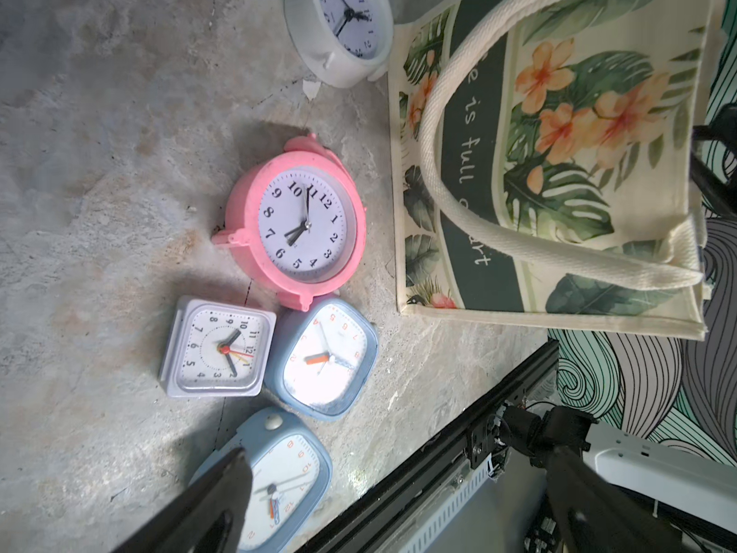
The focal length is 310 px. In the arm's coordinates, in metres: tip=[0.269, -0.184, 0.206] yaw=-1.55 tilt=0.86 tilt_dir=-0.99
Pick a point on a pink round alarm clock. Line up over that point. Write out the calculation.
Pink round alarm clock: pixel (299, 229)
Where the gripper would land: (221, 345)
Error right in the image ≈ 0.057 m
Error up in the image ≈ 0.083 m
Image right, in the arm's axes = (cos(yaw), sin(yaw)) = (cos(-1.55), sin(-1.55)) = (0.021, -1.000)
Image up, in the arm's axes = (-sin(yaw), cos(yaw)) = (1.000, 0.021)
Move = error right × image right + error up × image up = 0.057 × (0.021, -1.000) + 0.083 × (1.000, 0.021) = (0.084, -0.055) m
Goal = tip + move = (0.269, -0.184) + (0.084, -0.055) = (0.353, -0.239) m
Length of the move = √(0.084² + (-0.055)²) = 0.100 m
Lined up before the move (within 0.02 m)? 0.100 ≥ 0.02, so no
